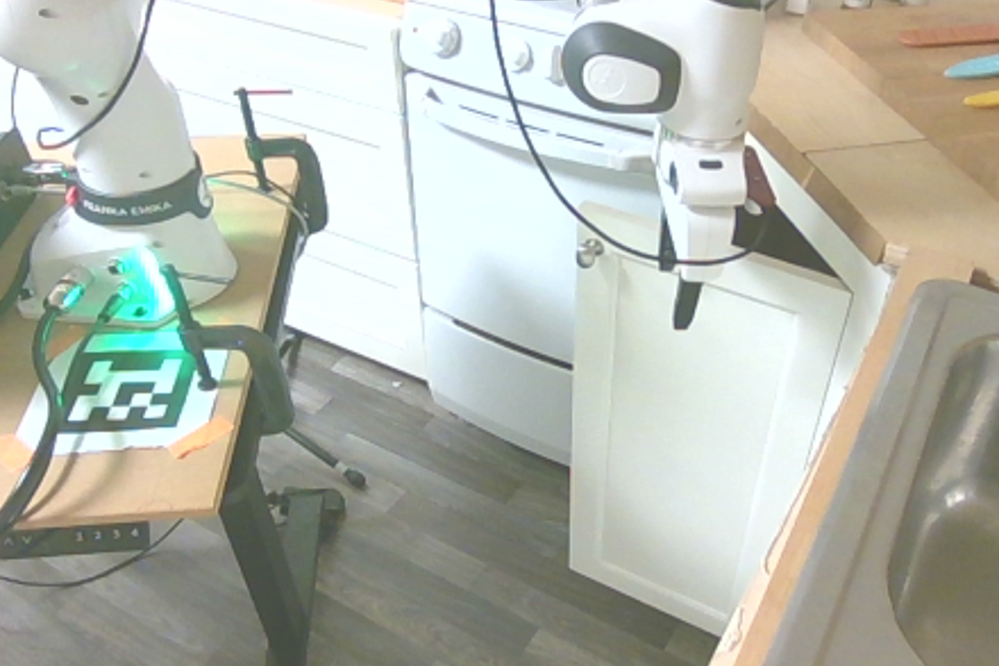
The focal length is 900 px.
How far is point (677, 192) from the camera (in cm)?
80.9
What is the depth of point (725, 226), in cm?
81.8
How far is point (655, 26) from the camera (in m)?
0.766
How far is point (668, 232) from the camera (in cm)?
98.2
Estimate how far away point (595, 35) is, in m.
0.768
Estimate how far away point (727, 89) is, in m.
0.786
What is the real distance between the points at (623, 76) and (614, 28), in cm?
4.0
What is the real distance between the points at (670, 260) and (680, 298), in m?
0.096
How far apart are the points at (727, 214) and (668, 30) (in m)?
0.171
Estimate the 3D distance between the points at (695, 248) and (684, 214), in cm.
3.4
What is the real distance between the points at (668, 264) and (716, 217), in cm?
19.9
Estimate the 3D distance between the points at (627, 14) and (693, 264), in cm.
23.1
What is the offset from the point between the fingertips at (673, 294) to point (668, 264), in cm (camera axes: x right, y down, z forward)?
-0.3, -3.4, 2.4
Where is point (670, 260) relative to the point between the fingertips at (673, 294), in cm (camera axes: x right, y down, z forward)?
-0.1, -3.9, 2.0
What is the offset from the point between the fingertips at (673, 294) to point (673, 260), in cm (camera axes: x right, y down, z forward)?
0.2, -3.9, 2.1
